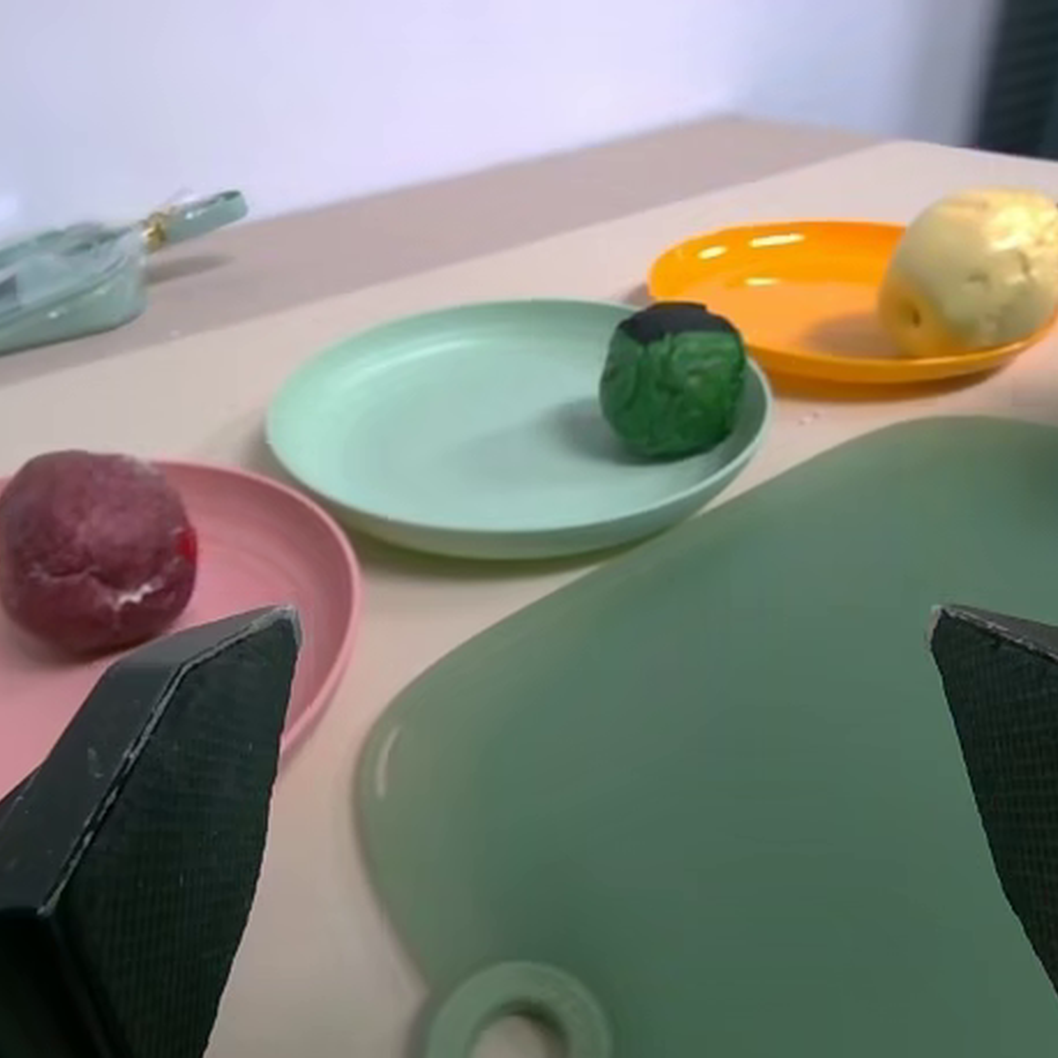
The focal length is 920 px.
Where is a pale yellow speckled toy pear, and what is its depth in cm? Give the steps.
Location: (980, 271)
Edges: (964, 192), (987, 347)
Size in the image = √((987 - 964)² + (347 - 192)²) = 157 px
Physical size ≈ 6.8 cm
Depth = focal length · physical size / size in the image = 920 · 6.8 / 157 = 39.8 cm
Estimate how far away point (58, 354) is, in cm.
49.6
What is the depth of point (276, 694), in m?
0.094
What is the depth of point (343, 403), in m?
0.400
